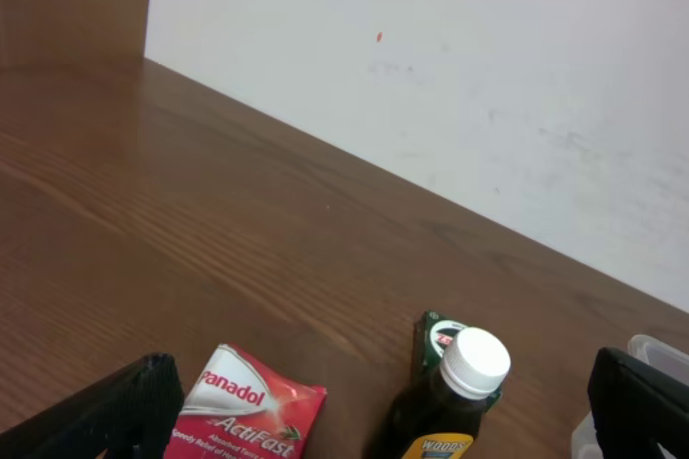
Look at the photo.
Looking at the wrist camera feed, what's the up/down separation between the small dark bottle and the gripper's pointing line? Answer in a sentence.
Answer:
Jog 11.7 cm down.
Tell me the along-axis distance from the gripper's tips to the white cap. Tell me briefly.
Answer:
Roughly 8.3 cm ahead of the tips.
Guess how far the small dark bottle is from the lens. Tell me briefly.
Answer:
Approximately 21.7 cm.
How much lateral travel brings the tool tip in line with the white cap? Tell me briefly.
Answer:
4.8 cm to the right, roughly.
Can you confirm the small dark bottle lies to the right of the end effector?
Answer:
Yes.
